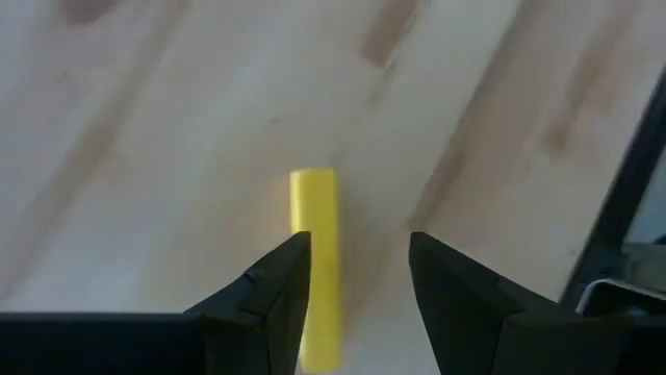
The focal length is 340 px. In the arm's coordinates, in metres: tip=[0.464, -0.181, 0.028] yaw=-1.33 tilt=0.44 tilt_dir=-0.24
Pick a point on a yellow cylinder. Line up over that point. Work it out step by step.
Yellow cylinder: at (313, 189)
Spot straight below the gripper: (339, 237)
Error right in the picture ≈ -0.015 m
Error up in the picture ≈ 0.020 m
Picture right, in the arm's axes = (cos(yaw), sin(yaw)) = (cos(-1.33), sin(-1.33)) = (0.238, -0.971)
Picture up, in the arm's axes = (-sin(yaw), cos(yaw)) = (0.971, 0.238)
Move = error right × picture right + error up × picture up = -0.015 × (0.238, -0.971) + 0.020 × (0.971, 0.238) = (0.016, 0.019) m
Target = tip + move = (0.464, -0.181) + (0.016, 0.019) = (0.480, -0.162) m
Length of the move = √(0.016² + 0.019²) = 0.025 m
Lined up before moving (within 0.02 m)? 0.025 ≥ 0.02, so no
